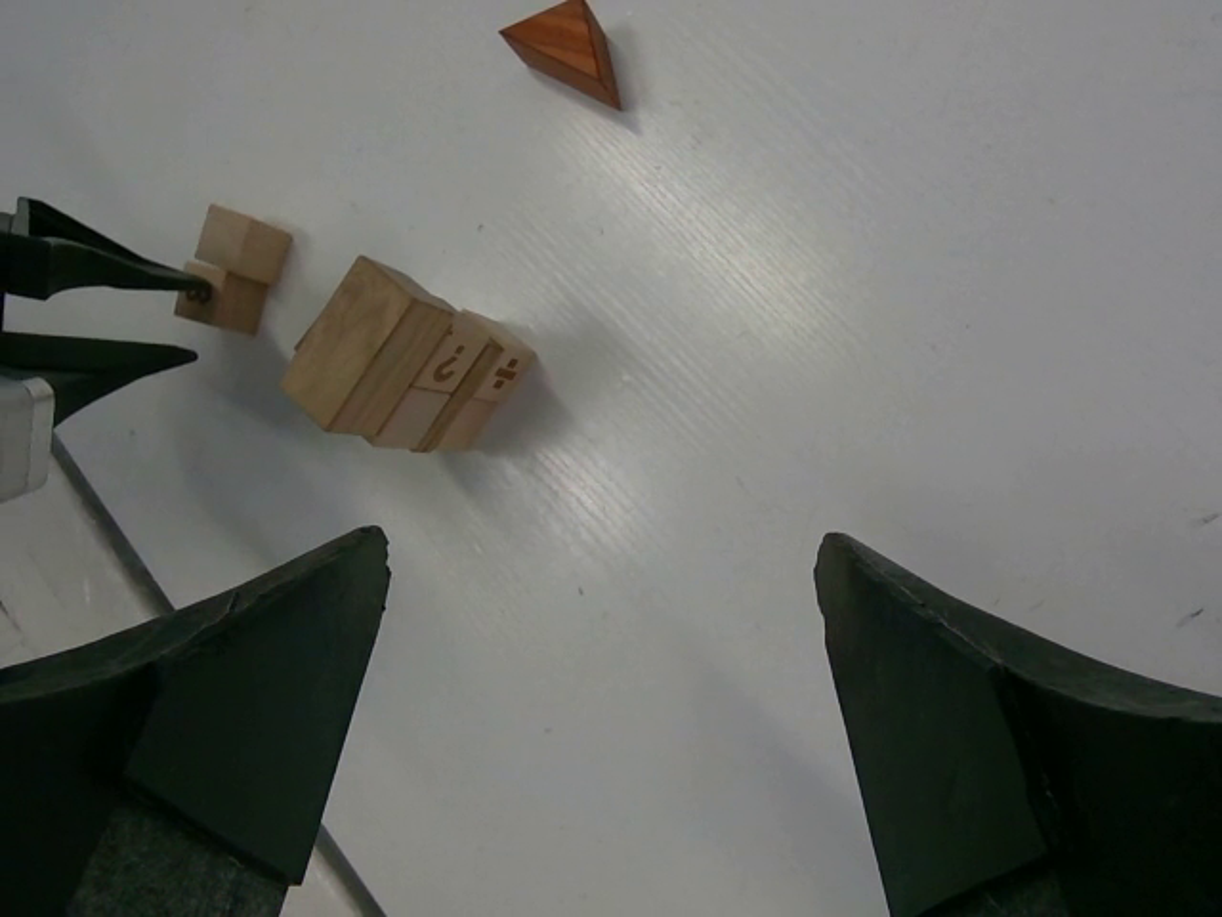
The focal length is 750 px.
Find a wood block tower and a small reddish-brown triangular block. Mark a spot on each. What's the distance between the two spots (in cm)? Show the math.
Wood block tower: pixel (401, 371), depth ≈ 28.1 cm
Small reddish-brown triangular block: pixel (558, 42), depth ≈ 32.7 cm
Offset across the image ≈ 15.9 cm
Depth offset = 32.7 − 28.1 = 4.6 cm
Distance = √(offset across the image² + depth offset²) = √(15.9² + 4.6²) = 16.6 cm
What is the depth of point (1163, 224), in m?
0.279
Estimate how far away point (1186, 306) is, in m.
0.277
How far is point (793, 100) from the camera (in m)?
0.324
